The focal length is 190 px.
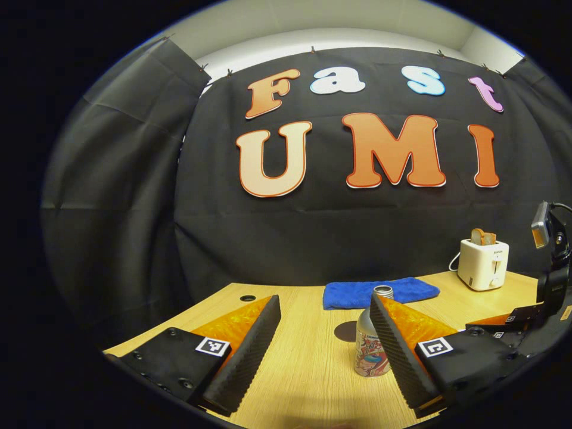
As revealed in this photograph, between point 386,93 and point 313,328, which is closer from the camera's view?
point 313,328

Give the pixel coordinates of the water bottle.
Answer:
(372, 345)

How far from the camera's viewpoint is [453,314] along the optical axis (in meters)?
0.28

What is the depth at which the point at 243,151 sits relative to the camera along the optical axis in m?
0.75

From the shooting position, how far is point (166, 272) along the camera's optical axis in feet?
2.38

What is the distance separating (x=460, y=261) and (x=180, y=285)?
48.79 inches

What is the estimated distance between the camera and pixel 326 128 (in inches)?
25.56

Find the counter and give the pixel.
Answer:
(310,369)

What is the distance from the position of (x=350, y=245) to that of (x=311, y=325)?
34.2cm

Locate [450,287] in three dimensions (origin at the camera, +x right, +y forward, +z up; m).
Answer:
(0.543, 0.421, -0.289)

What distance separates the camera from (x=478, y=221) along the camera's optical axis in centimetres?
47.4

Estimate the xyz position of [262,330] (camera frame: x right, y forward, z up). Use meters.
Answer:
(-0.018, 0.095, -0.078)

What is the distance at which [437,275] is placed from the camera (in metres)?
0.55

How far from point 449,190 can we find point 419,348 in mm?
748

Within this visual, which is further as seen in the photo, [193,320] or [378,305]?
[193,320]

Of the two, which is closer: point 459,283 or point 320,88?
point 459,283

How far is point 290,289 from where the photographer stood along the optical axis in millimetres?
648

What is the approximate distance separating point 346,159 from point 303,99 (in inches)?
15.34

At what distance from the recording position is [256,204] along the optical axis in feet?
2.34
